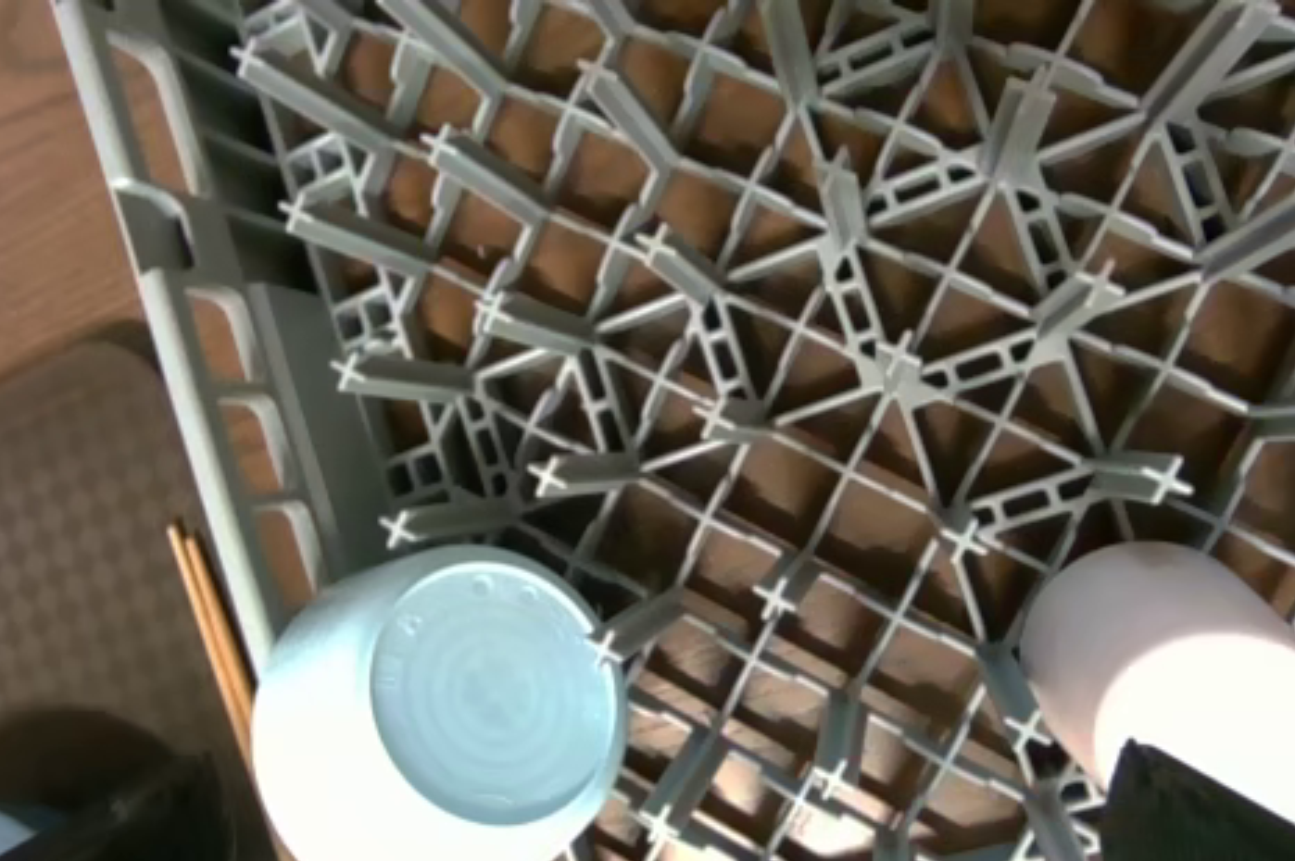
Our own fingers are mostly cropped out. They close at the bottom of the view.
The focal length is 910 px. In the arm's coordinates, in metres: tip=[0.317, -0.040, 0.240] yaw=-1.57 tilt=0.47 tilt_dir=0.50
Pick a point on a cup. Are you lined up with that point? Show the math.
Cup: at (1168, 665)
Spot straight below the gripper: (832, 580)
Gap right in the picture ≈ 0.085 m
Gap up in the picture ≈ -0.007 m
Picture right, in the arm's axes = (cos(yaw), sin(yaw)) = (cos(-1.57), sin(-1.57)) = (0.001, -1.000)
Picture up, in the arm's axes = (-sin(yaw), cos(yaw)) = (1.000, 0.001)
Move = gap right · picture right + gap up · picture up = 0.085 · (0.001, -1.000) + (-0.007) · (1.000, 0.001) = (-0.007, -0.085) m
Target = tip + move = (0.317, -0.040) + (-0.007, -0.085) = (0.310, -0.125) m
Length of the move = √((-0.007)² + (-0.085)²) = 0.085 m
Lined up (within 0.02 m)? 0.085 ≥ 0.02, so no
